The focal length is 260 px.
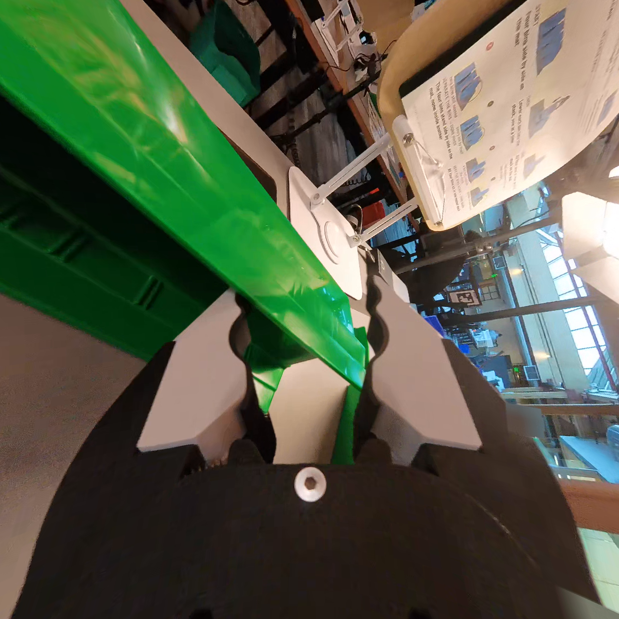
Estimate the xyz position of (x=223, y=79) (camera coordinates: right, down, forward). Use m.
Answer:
(-0.464, -1.248, 1.407)

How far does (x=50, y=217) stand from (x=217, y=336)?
0.426ft

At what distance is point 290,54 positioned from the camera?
1182 millimetres

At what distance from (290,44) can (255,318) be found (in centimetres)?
148.5

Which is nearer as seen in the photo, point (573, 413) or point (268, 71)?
point (268, 71)

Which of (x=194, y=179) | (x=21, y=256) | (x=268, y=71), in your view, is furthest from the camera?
(x=268, y=71)

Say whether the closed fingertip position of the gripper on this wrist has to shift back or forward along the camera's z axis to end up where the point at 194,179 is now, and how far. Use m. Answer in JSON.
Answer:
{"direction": "back", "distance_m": 0.048}

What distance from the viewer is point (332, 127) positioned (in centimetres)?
336.7

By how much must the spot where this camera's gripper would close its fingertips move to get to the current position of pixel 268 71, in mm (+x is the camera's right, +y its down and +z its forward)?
(-236, -1356, 1347)

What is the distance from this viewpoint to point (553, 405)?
450.2cm

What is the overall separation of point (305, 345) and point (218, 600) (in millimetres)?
108

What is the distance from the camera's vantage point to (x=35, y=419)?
0.12 meters

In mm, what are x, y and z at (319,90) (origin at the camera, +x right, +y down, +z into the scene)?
(123, -2655, 3152)

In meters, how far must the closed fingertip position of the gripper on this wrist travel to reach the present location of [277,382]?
0.14

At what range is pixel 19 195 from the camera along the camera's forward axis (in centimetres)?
13.1

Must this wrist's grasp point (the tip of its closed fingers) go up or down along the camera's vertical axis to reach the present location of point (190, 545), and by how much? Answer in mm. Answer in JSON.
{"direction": "down", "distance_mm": 55}

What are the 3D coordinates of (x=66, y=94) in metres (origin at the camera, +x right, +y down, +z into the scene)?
(-0.067, -0.059, 0.071)

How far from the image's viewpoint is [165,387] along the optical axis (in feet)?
0.24

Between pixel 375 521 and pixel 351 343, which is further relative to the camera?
pixel 351 343

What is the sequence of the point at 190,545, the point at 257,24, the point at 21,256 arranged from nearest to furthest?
1. the point at 190,545
2. the point at 21,256
3. the point at 257,24

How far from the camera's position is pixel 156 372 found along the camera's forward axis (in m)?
0.08

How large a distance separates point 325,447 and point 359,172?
3.42 m

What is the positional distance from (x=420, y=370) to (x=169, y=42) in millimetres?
352

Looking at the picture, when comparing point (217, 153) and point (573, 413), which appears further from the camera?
point (573, 413)

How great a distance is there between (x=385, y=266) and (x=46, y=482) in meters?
0.61

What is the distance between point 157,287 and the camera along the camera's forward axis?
0.18m

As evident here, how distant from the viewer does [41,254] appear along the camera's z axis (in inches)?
5.25
